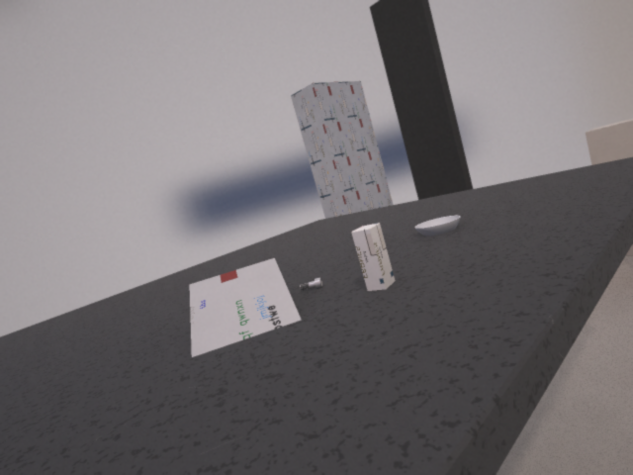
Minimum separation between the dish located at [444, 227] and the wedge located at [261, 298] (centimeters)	23.8 centimeters
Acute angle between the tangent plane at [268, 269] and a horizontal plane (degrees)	21 deg
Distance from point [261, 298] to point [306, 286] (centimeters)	7.5 centimeters
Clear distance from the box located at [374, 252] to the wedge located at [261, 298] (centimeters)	7.6 centimeters
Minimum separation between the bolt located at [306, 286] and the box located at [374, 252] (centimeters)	7.7 centimeters
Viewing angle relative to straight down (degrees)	83 deg
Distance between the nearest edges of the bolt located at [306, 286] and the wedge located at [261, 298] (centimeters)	1.8 centimeters
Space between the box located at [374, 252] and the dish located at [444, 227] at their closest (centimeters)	20.3 centimeters
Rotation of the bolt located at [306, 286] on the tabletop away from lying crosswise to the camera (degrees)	8 deg
